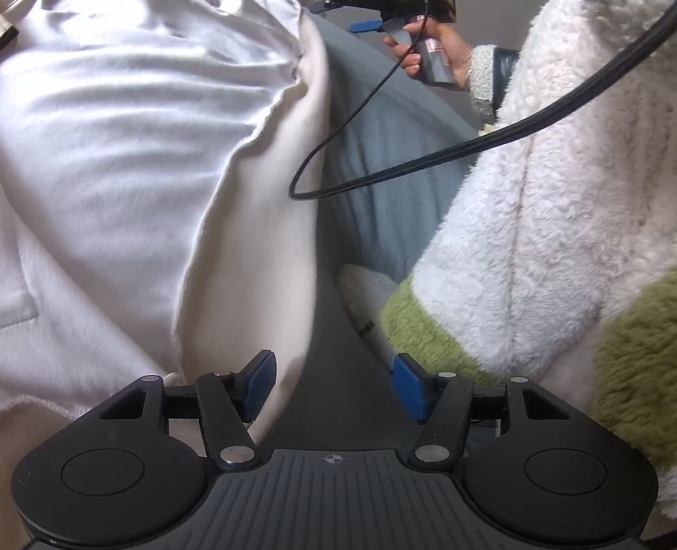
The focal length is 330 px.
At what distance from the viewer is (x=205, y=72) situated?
27.0 cm

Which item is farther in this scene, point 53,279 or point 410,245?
point 410,245

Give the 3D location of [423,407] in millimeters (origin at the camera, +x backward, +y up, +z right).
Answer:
(-96, -42, 27)

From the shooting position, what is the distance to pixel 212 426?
0.068 metres

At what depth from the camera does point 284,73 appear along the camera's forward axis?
1.146ft

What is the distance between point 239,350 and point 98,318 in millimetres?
93

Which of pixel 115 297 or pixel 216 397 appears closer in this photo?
pixel 216 397

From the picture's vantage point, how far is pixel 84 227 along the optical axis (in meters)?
0.157

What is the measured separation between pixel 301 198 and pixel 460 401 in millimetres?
231

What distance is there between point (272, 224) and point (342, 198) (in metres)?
0.130

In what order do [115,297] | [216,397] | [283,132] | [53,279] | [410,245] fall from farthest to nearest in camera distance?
[410,245], [283,132], [115,297], [53,279], [216,397]

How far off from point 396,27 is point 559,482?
46.2 cm

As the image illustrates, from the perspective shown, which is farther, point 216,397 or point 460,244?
point 460,244

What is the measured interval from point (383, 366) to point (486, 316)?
152 millimetres

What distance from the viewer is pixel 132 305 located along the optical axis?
0.163 metres

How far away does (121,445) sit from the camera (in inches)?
2.10

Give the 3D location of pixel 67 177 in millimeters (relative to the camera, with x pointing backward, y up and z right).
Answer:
(-157, 66, -179)

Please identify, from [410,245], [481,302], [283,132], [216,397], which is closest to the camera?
[216,397]

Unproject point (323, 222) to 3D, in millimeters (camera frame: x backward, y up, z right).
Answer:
(-344, 55, -15)

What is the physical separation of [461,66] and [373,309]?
1.061 ft

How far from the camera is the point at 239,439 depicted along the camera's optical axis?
0.064m

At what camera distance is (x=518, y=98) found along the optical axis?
0.154m

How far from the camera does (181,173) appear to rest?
217 millimetres
